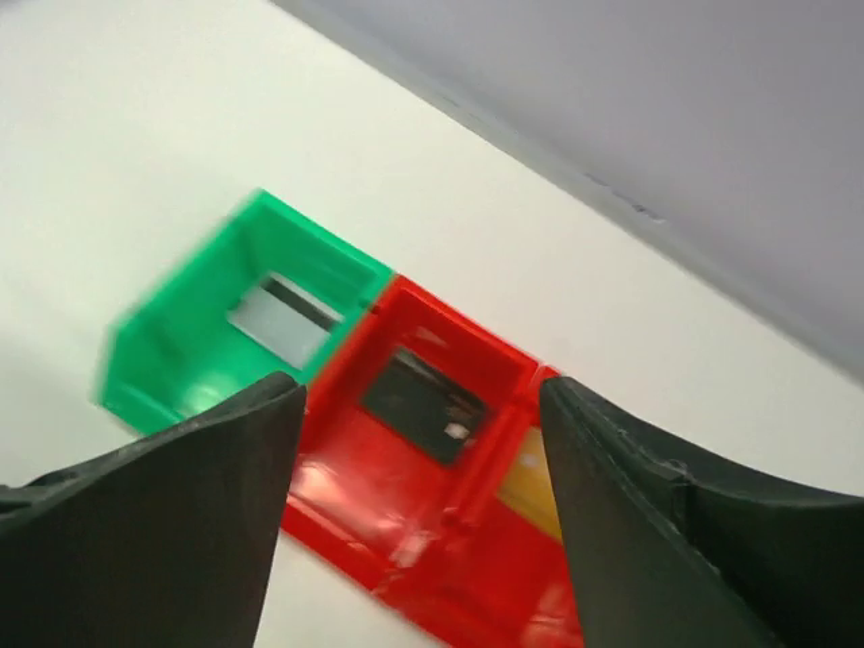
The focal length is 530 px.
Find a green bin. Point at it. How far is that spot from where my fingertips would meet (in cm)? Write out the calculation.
Where the fingertips would meet: pixel (419, 386), depth ≈ 14.9 cm
Green bin: pixel (274, 293), depth ≈ 42.5 cm
Ahead = object depth − fingertip depth = 42.5 − 14.9 = 27.6 cm
Right of the fingertips ≈ -12.1 cm
Down from the fingertips ≈ -4.0 cm
Total distance = √(ahead² + right² + down²) = √(27.6² + (-12.1)² + (-4.0)²) = 30.4 cm
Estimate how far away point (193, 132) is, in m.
0.490
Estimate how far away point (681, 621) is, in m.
0.071
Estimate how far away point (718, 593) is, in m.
0.061
